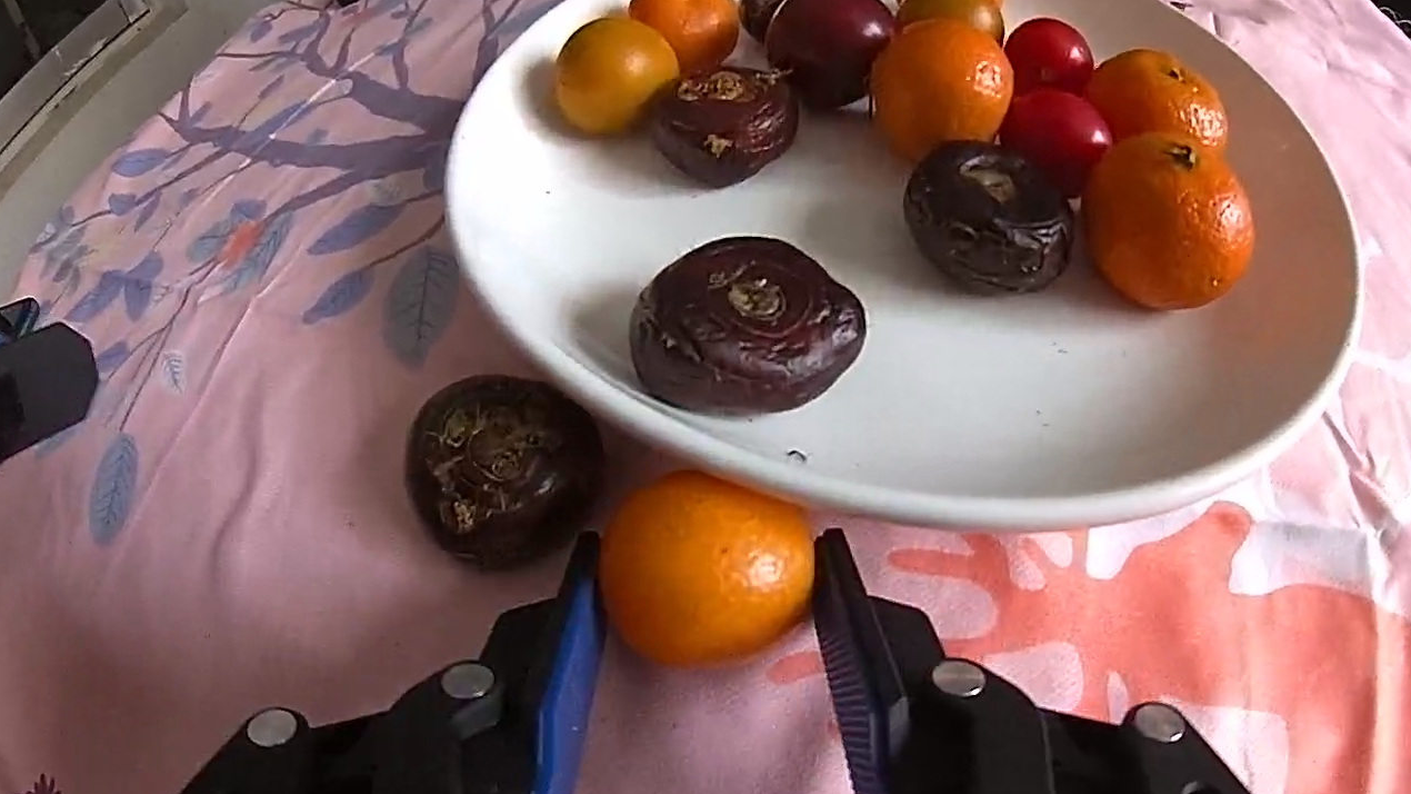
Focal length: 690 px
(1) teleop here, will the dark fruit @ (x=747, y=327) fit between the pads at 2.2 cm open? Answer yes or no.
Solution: no
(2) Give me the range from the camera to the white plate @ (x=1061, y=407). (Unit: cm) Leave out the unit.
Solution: 13
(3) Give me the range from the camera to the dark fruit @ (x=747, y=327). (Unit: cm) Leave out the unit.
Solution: 12
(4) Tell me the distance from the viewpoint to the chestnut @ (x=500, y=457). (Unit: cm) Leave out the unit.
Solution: 13
